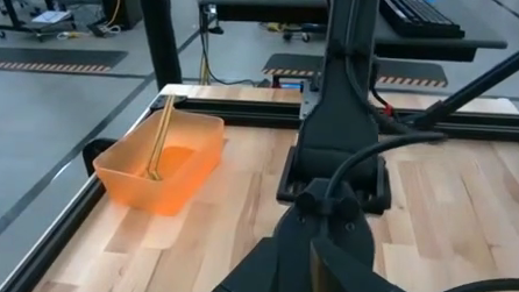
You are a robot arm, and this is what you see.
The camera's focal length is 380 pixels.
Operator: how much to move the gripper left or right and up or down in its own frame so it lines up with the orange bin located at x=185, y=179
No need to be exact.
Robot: Left: 5 inches, then down: 5 inches
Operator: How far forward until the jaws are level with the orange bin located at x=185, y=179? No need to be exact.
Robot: 16 inches
